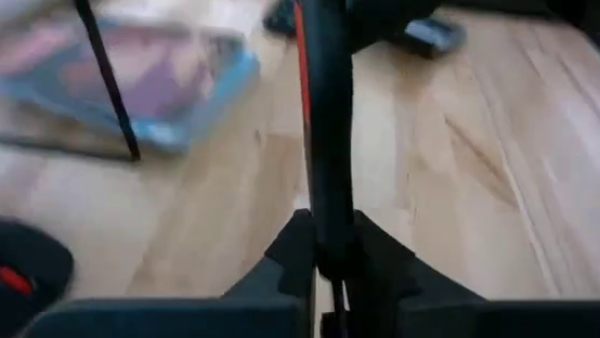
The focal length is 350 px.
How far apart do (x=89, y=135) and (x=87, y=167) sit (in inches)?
1.59

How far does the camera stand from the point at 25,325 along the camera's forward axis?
194 mm

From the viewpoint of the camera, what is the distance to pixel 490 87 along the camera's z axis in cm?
42.4

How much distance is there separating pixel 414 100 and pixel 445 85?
5.8cm

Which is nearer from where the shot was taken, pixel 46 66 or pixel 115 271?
pixel 115 271

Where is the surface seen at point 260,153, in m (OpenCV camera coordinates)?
(-0.036, -0.014, 0.320)

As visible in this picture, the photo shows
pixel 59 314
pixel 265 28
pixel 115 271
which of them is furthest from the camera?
pixel 265 28

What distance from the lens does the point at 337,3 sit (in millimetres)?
77

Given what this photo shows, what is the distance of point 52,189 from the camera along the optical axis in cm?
27.6

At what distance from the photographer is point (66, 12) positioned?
0.46 m

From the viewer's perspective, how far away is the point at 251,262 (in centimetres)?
24.6

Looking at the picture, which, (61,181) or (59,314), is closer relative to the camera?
(59,314)

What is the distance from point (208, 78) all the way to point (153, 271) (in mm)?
187

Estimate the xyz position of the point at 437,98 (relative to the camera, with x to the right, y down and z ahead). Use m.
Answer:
(0.156, -0.081, 0.399)

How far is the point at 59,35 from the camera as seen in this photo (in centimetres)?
37.6

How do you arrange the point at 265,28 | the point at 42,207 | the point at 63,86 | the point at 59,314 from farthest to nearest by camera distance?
the point at 265,28
the point at 63,86
the point at 42,207
the point at 59,314

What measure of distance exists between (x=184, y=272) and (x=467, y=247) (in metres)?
0.21

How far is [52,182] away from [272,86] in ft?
0.75

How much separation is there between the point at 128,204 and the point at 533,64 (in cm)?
52.0

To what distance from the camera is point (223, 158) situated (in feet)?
1.02

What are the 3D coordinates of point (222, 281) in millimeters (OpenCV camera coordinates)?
(-52, 75, 235)

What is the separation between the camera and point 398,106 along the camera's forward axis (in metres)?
0.38

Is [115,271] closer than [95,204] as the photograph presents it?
Yes
